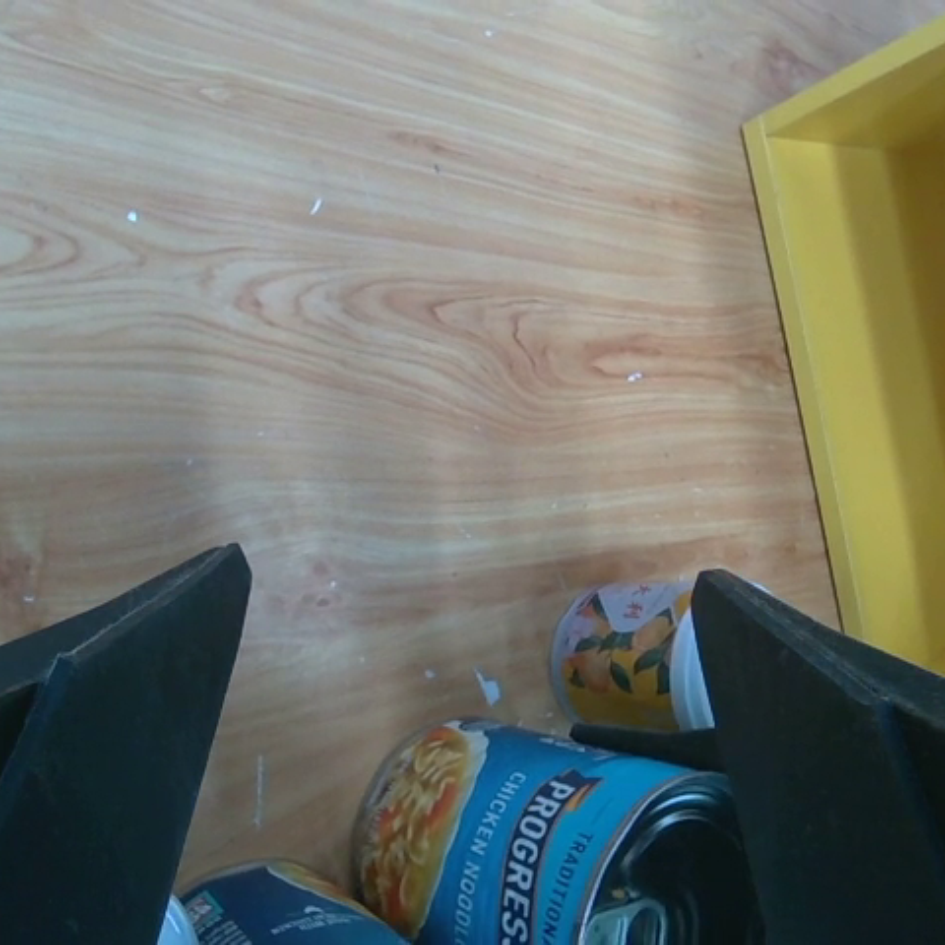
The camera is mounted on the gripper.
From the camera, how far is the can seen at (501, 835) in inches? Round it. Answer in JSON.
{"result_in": 8}
